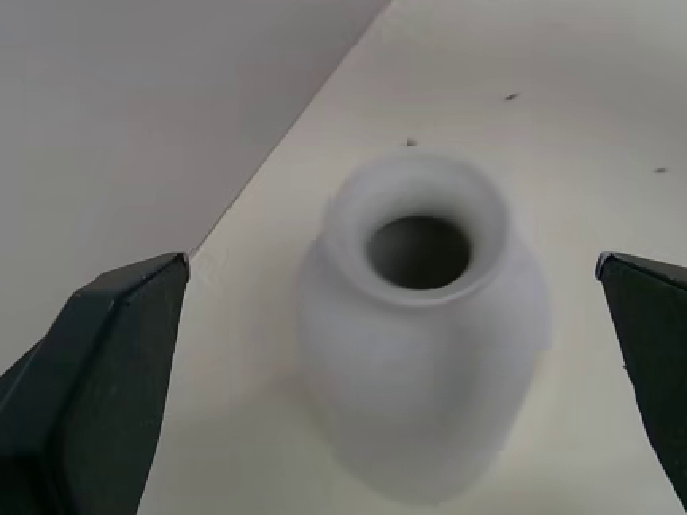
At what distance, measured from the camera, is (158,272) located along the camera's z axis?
0.090 meters

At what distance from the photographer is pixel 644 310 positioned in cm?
9.3

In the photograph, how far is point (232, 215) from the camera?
13.63 inches

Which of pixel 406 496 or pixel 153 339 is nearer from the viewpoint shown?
pixel 153 339

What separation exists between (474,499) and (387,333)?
4.56 inches

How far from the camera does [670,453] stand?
0.283 ft

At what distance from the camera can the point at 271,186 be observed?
1.160ft

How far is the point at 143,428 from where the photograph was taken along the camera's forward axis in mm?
81

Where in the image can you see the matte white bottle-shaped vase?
(423, 318)

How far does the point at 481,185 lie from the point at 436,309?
35 mm

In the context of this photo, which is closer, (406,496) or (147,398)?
(147,398)

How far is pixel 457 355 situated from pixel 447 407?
0.024 metres

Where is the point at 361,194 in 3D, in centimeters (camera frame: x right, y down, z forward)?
(0.5, -1.7, 17.2)

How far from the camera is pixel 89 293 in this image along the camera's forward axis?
7.9 cm

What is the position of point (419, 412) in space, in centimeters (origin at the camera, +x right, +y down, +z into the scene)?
(2.2, 4.5, 18.7)

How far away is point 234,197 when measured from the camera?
35.3cm

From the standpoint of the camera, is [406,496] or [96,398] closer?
[96,398]

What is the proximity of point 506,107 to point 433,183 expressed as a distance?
0.212 metres
